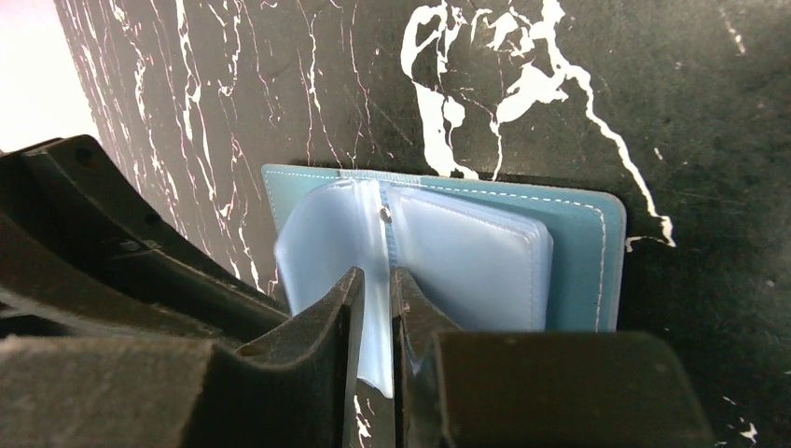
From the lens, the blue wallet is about 5 in away.
